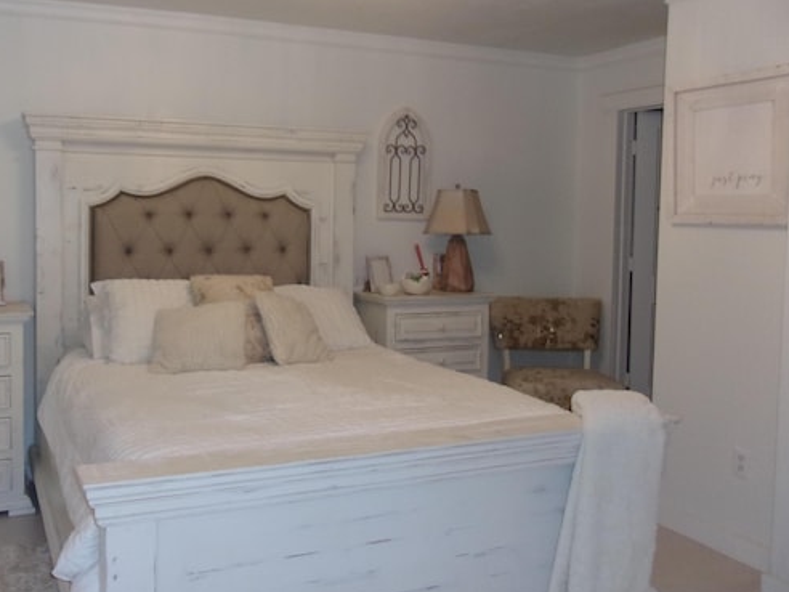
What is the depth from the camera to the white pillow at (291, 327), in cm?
315.4
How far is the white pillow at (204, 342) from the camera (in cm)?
299.4
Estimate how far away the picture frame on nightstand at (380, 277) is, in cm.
414.5
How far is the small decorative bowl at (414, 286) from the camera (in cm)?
401.2
